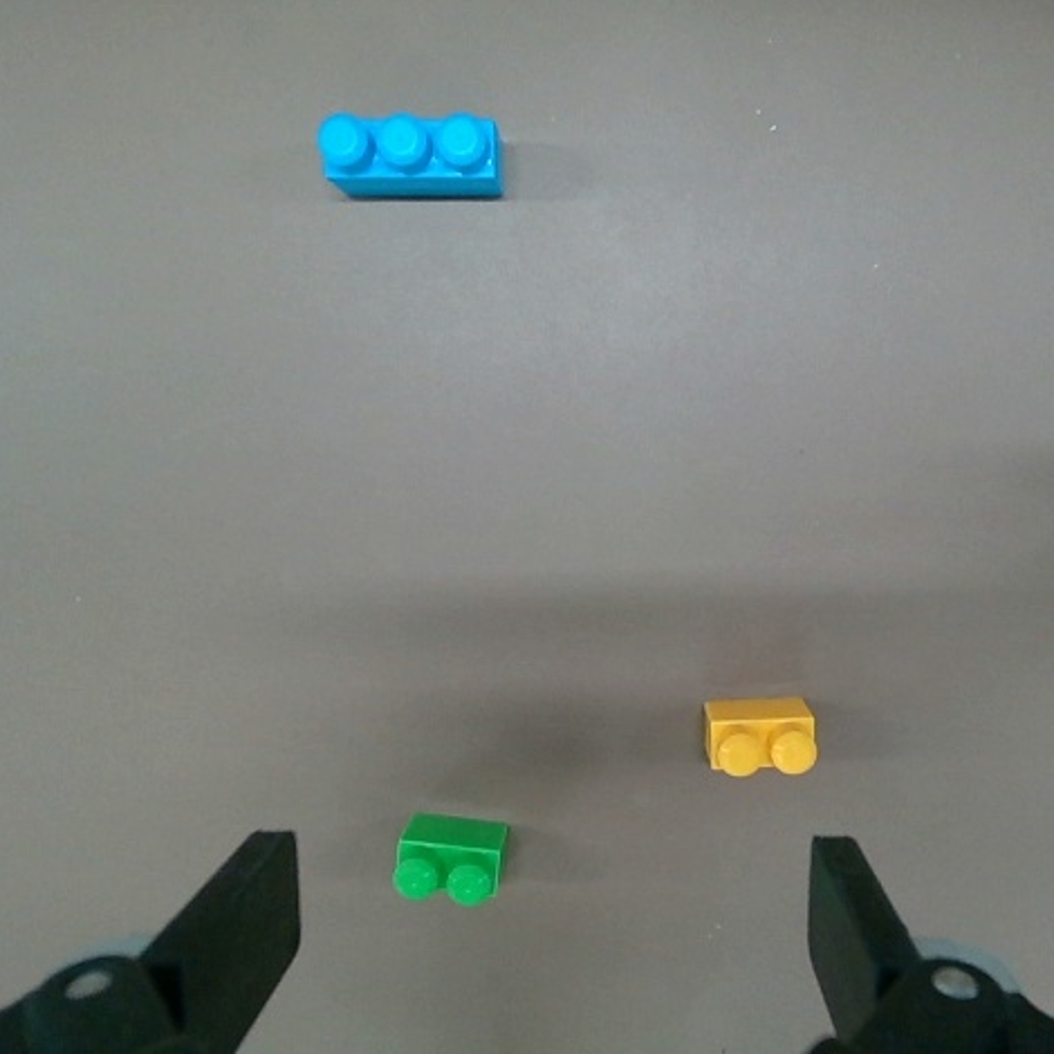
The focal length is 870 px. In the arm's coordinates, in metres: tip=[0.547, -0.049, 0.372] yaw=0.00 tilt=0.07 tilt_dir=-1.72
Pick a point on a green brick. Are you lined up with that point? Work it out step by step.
Green brick: at (449, 853)
Spot straight below the gripper: (602, 531)
Gap right in the picture ≈ -0.096 m
Gap up in the picture ≈ -0.190 m
Picture right, in the arm's axes = (cos(yaw), sin(yaw)) = (cos(0.00), sin(0.00)) = (1.000, 0.000)
Picture up, in the arm's axes = (-sin(yaw), cos(yaw)) = (0.000, 1.000)
Move = gap right · picture right + gap up · picture up = -0.096 · (1.000, 0.000) + (-0.190) · (0.000, 1.000) = (-0.096, -0.190) m
New position = tip + move = (0.547, -0.049) + (-0.096, -0.190) = (0.451, -0.239) m
Length of the move = √((-0.096)² + (-0.190)²) = 0.213 m
Lined up (within 0.02 m)? 0.213 ≥ 0.02, so no
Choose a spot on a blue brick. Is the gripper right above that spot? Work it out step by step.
Blue brick: at (404, 155)
Spot straight below the gripper: (602, 531)
Gap right in the picture ≈ -0.102 m
Gap up in the picture ≈ 0.214 m
Picture right, in the arm's axes = (cos(yaw), sin(yaw)) = (cos(0.00), sin(0.00)) = (1.000, 0.000)
Picture up, in the arm's axes = (-sin(yaw), cos(yaw)) = (0.000, 1.000)
Move = gap right · picture right + gap up · picture up = -0.102 · (1.000, 0.000) + 0.214 · (0.000, 1.000) = (-0.102, 0.214) m
New position = tip + move = (0.547, -0.049) + (-0.102, 0.214) = (0.445, 0.165) m
Length of the move = √((-0.102)² + 0.214²) = 0.237 m
Lined up (within 0.02 m)? 0.237 ≥ 0.02, so no
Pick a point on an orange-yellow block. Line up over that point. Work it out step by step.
Orange-yellow block: at (752, 734)
Spot straight below the gripper: (602, 531)
Gap right in the picture ≈ 0.087 m
Gap up in the picture ≈ -0.115 m
Picture right, in the arm's axes = (cos(yaw), sin(yaw)) = (cos(0.00), sin(0.00)) = (1.000, 0.000)
Picture up, in the arm's axes = (-sin(yaw), cos(yaw)) = (0.000, 1.000)
Move = gap right · picture right + gap up · picture up = 0.087 · (1.000, 0.000) + (-0.115) · (0.000, 1.000) = (0.087, -0.115) m
New position = tip + move = (0.547, -0.049) + (0.087, -0.115) = (0.634, -0.164) m
Length of the move = √(0.087² + (-0.115)²) = 0.144 m
Lined up before moving (within 0.02 m)? 0.144 ≥ 0.02, so no
